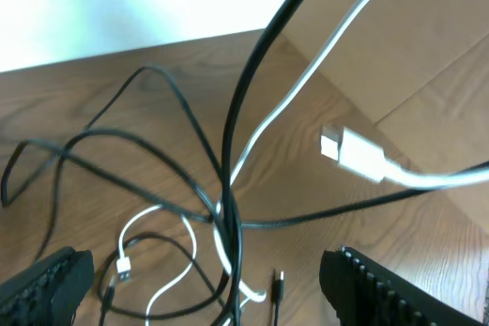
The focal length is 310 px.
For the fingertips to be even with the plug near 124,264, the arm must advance nineteen centimetres.
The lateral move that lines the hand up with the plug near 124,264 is ten centimetres left.
